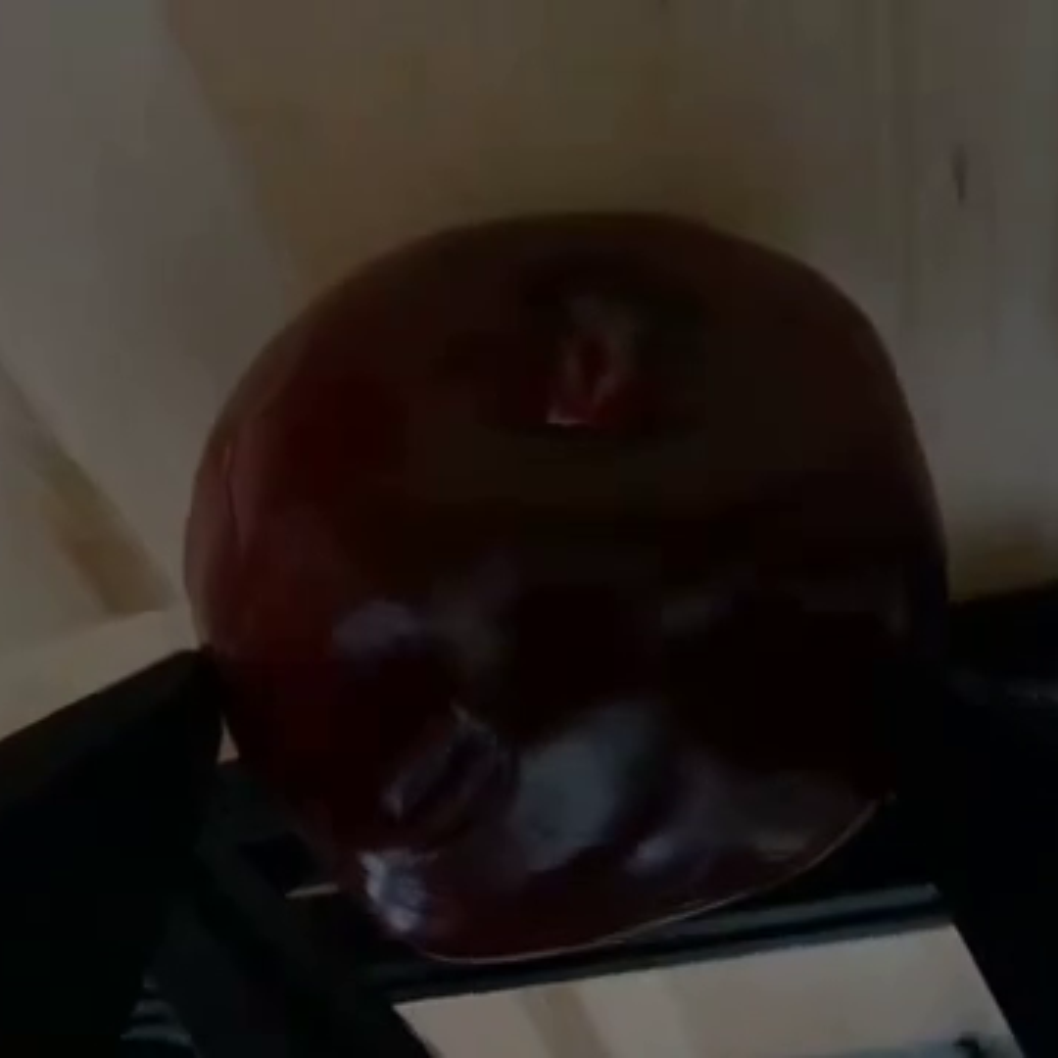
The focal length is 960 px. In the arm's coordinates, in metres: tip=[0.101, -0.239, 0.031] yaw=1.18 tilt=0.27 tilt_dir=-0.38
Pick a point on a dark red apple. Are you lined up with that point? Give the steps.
Dark red apple: at (562, 530)
Where the gripper would land: (568, 703)
Error right in the picture ≈ -0.002 m
Error up in the picture ≈ 0.029 m
Picture right, in the arm's axes = (cos(yaw), sin(yaw)) = (cos(1.18), sin(1.18)) = (0.381, 0.925)
Picture up, in the arm's axes = (-sin(yaw), cos(yaw)) = (-0.925, 0.381)
Move = error right * picture right + error up * picture up = -0.002 * (0.381, 0.925) + 0.029 * (-0.925, 0.381) = (-0.028, 0.009) m
New position = tip + move = (0.101, -0.239) + (-0.028, 0.009) = (0.073, -0.230) m
Distance to move = sqrt((-0.028)^2 + 0.009^2) = 0.029 m
Lined up (within 0.02 m)? 0.029 >= 0.02, so no
